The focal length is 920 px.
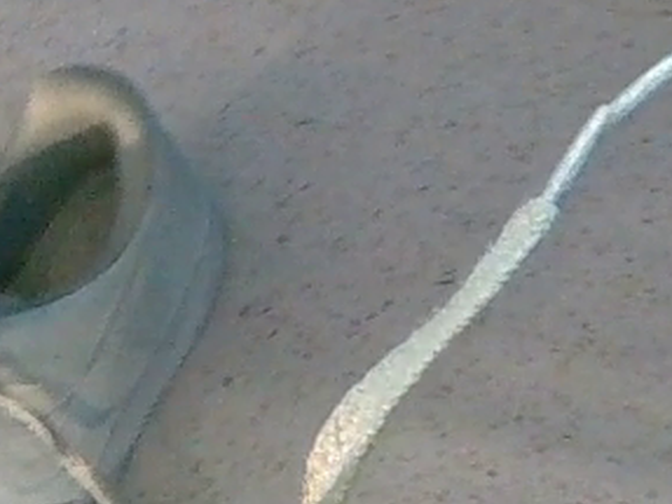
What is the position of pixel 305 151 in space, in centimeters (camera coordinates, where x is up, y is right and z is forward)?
(4.7, -1.4, 42.7)

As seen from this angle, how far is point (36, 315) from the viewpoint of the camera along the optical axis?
0.300 metres

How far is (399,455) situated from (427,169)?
13.1cm

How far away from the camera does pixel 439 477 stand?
1.193ft

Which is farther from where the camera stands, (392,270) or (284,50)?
(284,50)

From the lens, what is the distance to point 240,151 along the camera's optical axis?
0.429 m

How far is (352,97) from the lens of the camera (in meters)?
0.438

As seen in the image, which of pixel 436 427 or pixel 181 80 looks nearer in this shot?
pixel 436 427

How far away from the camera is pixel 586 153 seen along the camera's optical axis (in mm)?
417

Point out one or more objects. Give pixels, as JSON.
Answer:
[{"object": "lace", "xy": [450, 324]}]

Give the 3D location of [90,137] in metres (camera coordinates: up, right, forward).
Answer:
(0.042, -0.090, 0.331)

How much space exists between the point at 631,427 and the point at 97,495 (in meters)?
0.210

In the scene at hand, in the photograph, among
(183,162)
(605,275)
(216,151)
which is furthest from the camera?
(216,151)

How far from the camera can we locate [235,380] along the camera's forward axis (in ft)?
1.259

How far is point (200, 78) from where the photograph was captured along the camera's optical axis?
446 mm

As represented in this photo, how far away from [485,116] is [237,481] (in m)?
0.200

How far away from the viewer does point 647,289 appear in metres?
0.391

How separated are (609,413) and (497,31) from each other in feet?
0.626
